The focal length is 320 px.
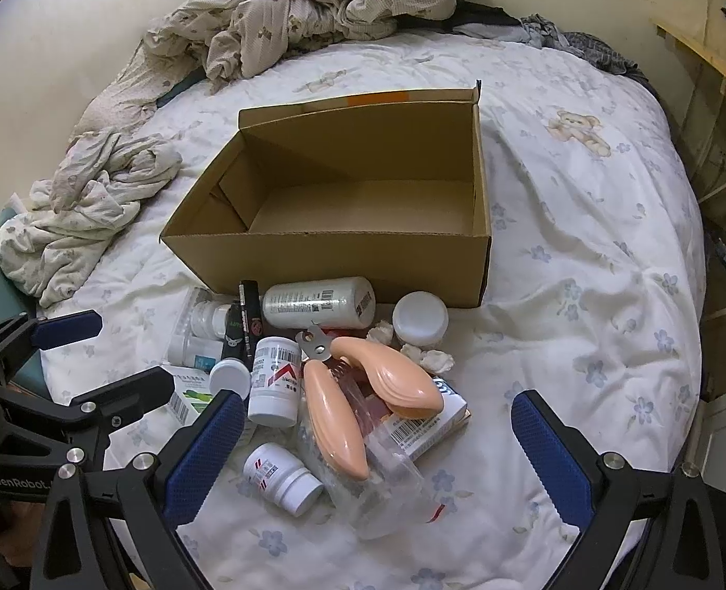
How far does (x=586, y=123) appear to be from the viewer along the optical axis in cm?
34.8

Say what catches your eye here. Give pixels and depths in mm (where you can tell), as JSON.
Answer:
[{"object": "clear plastic bag", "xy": [384, 493]}, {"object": "long white bottle", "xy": [319, 302], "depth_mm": 228}, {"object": "white floral quilt", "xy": [582, 264], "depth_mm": 242}, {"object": "round white jar", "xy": [421, 319], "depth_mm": 214}]

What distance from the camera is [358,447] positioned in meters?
0.160

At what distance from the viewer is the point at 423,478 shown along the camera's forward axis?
0.189 m

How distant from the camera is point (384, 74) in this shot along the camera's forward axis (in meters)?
0.576

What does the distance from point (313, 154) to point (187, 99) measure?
1.055 metres

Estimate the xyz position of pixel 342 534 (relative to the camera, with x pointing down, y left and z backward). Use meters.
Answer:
(0.165, 0.016, -0.176)

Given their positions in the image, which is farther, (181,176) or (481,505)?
(181,176)

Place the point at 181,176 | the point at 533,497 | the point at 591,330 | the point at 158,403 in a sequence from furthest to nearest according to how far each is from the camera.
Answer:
the point at 181,176 → the point at 591,330 → the point at 533,497 → the point at 158,403

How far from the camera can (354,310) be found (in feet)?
0.719

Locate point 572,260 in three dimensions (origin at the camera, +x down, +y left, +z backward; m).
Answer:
(-0.033, -0.195, -0.251)

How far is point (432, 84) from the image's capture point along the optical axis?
50.3cm

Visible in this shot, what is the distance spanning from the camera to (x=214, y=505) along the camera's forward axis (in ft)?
0.652

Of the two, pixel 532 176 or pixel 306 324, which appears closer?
pixel 306 324

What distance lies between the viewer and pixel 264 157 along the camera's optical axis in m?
0.368

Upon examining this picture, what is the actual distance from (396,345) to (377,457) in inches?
3.25

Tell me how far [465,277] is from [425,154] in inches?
7.12

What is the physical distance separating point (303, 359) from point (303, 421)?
4.4 cm
